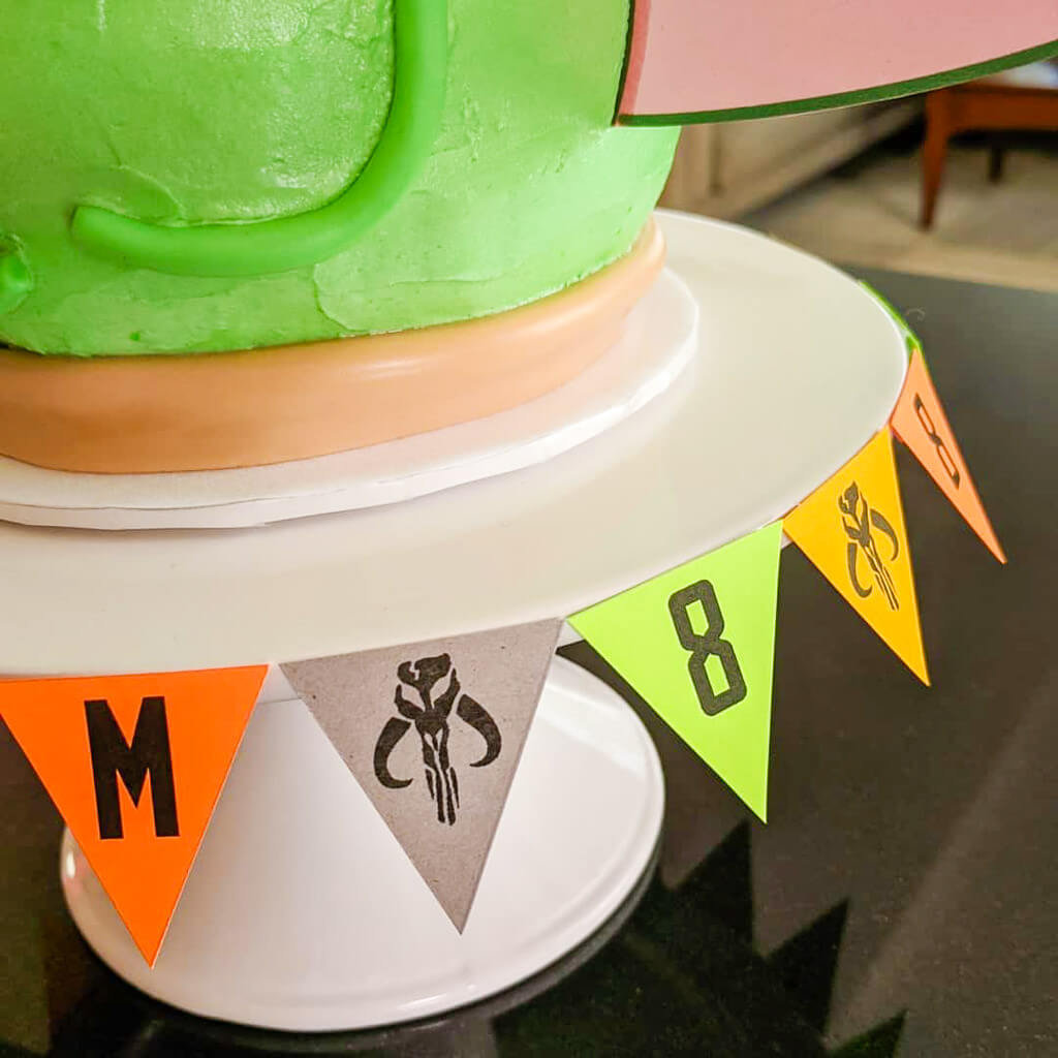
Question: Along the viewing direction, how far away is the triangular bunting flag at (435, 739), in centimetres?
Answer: I'd say 45.0 centimetres.

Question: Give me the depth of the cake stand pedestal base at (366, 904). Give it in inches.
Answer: Depth: 21.6 inches.

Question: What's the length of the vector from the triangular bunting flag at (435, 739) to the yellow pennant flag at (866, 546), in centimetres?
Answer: They're about 13.3 centimetres apart.

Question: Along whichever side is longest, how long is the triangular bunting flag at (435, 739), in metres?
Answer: 0.068 metres.

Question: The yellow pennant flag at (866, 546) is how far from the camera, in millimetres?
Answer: The depth is 508 millimetres.

